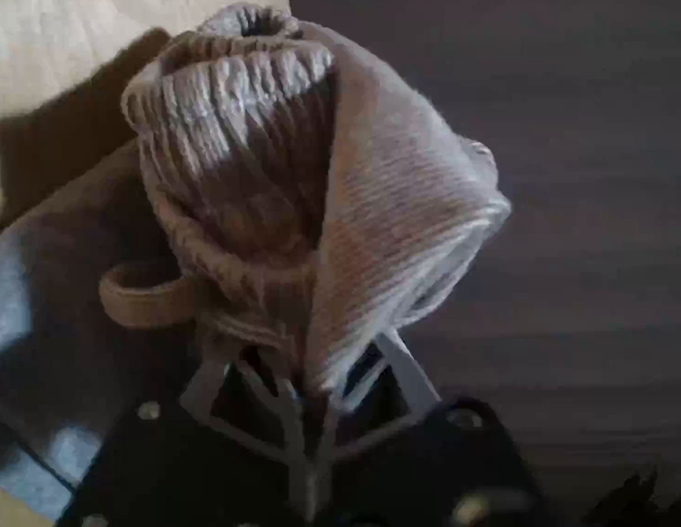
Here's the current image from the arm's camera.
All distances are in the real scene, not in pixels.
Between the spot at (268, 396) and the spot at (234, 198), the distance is 0.050 m.
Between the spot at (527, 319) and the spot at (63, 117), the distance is 1.091 m.
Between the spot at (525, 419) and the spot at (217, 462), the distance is 1.369 m.
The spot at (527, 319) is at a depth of 1.071 m.
